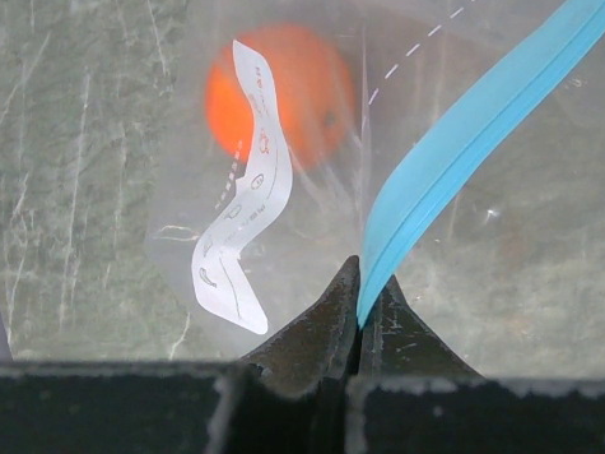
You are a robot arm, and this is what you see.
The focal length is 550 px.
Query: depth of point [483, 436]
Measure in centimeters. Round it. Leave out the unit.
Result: 3
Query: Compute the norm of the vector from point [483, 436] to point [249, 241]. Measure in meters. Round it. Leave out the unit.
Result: 0.33
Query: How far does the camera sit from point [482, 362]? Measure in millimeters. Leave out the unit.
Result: 321
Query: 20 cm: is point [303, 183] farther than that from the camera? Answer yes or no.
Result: Yes.
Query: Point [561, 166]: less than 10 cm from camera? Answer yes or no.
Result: No.
